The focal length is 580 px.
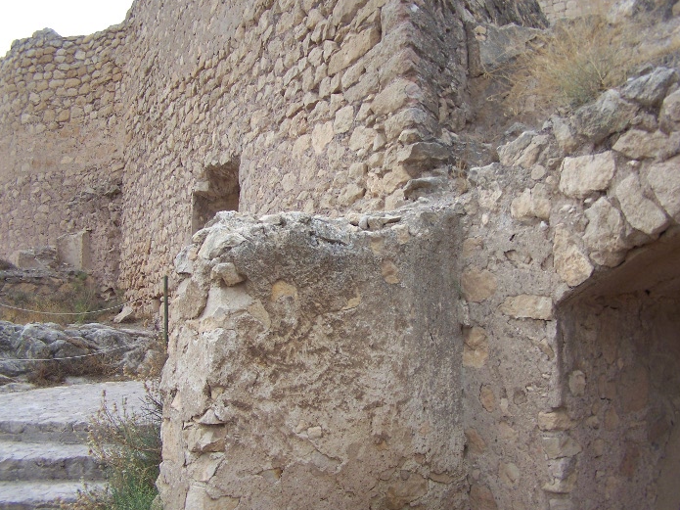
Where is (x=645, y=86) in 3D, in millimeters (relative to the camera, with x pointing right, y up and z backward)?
(1192, 657, -2210)

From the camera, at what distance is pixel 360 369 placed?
257cm

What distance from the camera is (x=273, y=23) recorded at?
4908mm

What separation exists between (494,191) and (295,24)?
2603 mm

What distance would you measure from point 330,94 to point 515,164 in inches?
73.7

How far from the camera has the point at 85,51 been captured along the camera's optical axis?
36.0 feet

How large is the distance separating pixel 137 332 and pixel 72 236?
4.39 meters

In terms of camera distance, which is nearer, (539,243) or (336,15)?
(539,243)

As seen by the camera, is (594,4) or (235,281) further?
(594,4)

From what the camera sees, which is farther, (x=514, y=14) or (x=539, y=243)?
(x=514, y=14)

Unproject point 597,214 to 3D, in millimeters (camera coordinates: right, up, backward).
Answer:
(1052, 164, -2322)

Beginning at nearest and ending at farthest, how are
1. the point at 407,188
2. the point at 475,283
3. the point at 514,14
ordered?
the point at 475,283, the point at 407,188, the point at 514,14

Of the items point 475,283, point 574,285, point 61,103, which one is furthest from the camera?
point 61,103

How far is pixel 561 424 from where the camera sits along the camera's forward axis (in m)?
2.49

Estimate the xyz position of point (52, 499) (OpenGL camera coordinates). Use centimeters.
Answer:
(-160, -136, -327)

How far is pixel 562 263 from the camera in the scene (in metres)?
2.45

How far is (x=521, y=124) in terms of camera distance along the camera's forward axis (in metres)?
3.32

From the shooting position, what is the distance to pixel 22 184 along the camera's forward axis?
37.1ft

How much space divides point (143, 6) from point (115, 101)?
81.1 inches

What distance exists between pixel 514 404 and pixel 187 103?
556cm

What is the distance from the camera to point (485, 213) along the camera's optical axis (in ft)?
9.31

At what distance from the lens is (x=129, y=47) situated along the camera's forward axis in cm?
952

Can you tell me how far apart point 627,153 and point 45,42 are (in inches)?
470
